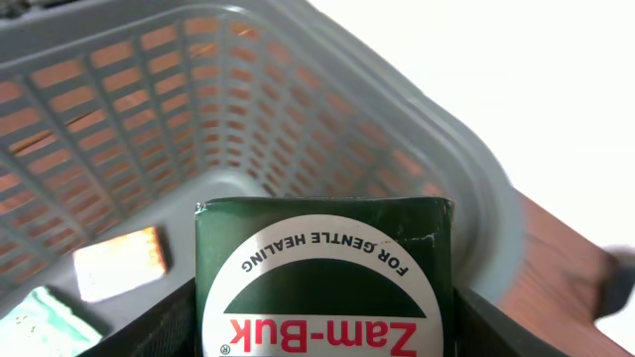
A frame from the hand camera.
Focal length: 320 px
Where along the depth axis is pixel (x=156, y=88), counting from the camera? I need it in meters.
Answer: 0.273 m.
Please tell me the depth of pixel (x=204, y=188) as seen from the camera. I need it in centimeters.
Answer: 40.9 cm.
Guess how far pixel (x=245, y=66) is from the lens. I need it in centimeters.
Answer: 29.2 cm.
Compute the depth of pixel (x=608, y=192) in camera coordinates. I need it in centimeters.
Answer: 49.4 cm.
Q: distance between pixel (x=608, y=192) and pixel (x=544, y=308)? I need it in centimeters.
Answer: 20.7 cm.
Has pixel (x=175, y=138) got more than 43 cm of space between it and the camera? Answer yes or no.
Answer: No.
